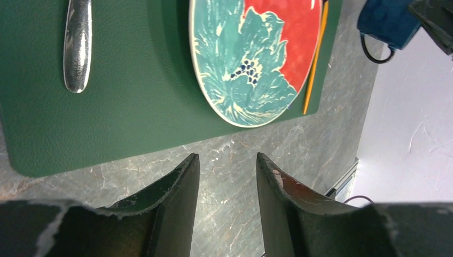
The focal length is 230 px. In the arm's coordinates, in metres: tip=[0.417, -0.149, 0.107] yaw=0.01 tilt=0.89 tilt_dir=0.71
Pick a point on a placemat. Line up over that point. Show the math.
Placemat: pixel (140, 112)
Where the gripper would land: (156, 123)
Error right in the image ~ -0.014 m
Error up in the image ~ 0.013 m
Image right, in the arm's axes = (cos(yaw), sin(yaw)) = (cos(0.01), sin(0.01)) = (1.000, 0.010)
Image up, in the arm's axes = (-sin(yaw), cos(yaw)) = (-0.010, 1.000)
Move = error right * image right + error up * image up = -0.014 * (1.000, 0.010) + 0.013 * (-0.010, 1.000) = (-0.014, 0.013) m
Target = tip + move = (0.417, -0.149) + (-0.014, 0.013) = (0.403, -0.136) m
Length of the move = sqrt((-0.014)**2 + 0.013**2) = 0.019 m
Lined up to begin with (within 0.02 m)? 0.019 < 0.02, so yes
